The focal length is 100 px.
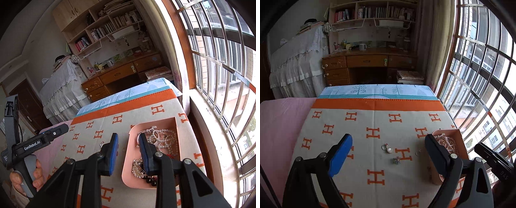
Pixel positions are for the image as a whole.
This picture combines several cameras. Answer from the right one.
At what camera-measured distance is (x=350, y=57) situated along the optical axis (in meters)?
0.971

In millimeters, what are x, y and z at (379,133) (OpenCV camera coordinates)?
(-27, 83, 323)

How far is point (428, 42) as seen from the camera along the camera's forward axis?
2.445 feet

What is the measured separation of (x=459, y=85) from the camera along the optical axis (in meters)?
0.726

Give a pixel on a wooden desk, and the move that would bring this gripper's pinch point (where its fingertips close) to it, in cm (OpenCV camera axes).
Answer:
(368, 63), offset (-21.4, -55.1, 91.3)

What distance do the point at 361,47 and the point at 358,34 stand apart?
17.65 inches

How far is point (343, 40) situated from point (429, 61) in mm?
1319

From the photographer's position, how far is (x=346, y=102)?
428 mm

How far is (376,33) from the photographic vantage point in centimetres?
118.4

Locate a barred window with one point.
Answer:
(484, 79)

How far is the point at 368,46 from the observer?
1.323m

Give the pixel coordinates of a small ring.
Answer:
[418, 153]

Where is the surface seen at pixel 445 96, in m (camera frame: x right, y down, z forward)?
(0.627, -0.132, 0.930)

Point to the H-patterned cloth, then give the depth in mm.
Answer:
(355, 128), 332 mm

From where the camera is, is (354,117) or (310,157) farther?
(354,117)

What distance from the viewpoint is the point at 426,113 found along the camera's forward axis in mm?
402

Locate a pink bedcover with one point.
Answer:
[281,125]

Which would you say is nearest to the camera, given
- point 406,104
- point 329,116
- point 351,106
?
point 329,116

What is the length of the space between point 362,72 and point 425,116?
1.208 meters

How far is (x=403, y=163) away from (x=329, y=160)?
23.9 cm

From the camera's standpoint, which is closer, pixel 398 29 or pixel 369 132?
pixel 369 132

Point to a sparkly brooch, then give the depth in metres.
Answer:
(396, 160), 0.254 metres

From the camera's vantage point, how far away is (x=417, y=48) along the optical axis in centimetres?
99.5
